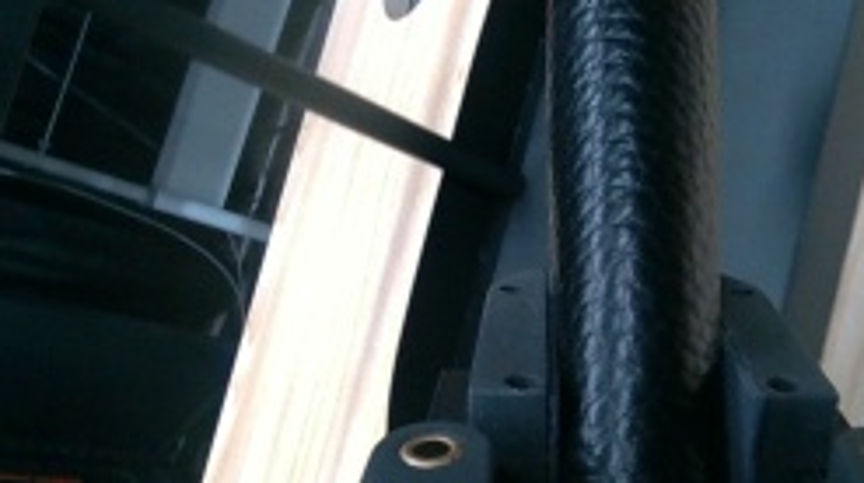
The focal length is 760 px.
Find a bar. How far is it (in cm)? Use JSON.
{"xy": [638, 134], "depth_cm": 9.2}
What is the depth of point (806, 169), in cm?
22.1
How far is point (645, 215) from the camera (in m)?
0.090
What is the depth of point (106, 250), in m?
1.593
